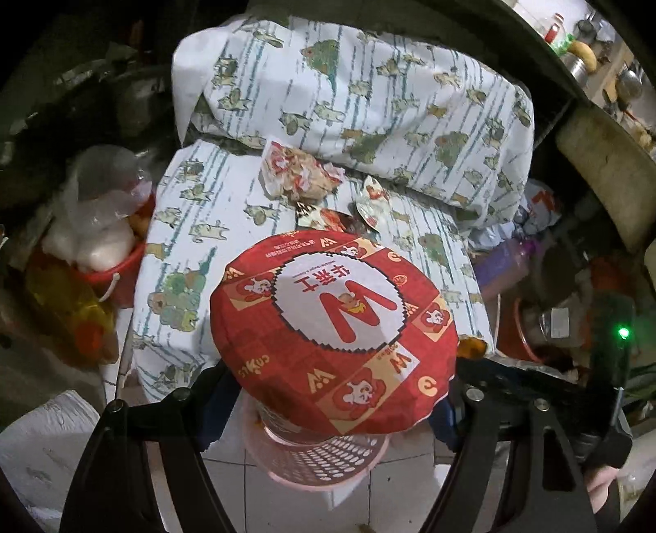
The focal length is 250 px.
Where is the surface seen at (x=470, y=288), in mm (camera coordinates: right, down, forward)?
(267, 22, 417)

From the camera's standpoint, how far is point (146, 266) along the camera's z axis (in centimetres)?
24.4

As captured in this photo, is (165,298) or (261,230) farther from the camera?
(261,230)

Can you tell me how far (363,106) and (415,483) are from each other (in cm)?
88.0

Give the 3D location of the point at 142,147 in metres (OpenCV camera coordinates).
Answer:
(-0.378, -0.261, 0.360)

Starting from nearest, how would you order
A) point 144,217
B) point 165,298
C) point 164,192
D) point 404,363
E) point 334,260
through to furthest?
point 404,363 < point 334,260 < point 165,298 < point 164,192 < point 144,217

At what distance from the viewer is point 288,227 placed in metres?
0.35

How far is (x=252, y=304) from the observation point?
0.252ft

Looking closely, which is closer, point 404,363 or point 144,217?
point 404,363

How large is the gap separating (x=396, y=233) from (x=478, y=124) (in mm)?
262

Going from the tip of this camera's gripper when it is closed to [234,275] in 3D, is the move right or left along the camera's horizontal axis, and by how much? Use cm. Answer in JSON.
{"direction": "left", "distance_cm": 3.3}

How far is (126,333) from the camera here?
420 millimetres

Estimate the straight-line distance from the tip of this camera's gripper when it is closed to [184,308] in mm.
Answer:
191

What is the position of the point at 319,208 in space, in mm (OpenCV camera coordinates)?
(-13, -100, 366)

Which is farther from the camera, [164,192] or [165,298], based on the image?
[164,192]

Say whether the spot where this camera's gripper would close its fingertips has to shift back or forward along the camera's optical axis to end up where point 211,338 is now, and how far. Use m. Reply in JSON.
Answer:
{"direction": "forward", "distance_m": 0.107}

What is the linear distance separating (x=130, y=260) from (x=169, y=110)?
0.991 ft

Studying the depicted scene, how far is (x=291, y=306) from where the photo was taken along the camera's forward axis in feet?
0.26

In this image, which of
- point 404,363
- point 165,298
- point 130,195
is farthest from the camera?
point 130,195

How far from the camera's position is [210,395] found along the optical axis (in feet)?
0.24

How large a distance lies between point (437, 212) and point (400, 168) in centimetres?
15.0

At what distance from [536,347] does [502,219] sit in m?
0.33

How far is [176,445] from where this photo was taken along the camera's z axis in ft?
0.16

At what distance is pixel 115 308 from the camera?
0.41 metres

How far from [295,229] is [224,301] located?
0.28 meters

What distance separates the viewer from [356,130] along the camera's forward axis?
0.37 metres

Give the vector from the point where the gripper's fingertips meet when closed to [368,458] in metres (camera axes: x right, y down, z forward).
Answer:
(0.067, 0.261, 0.198)
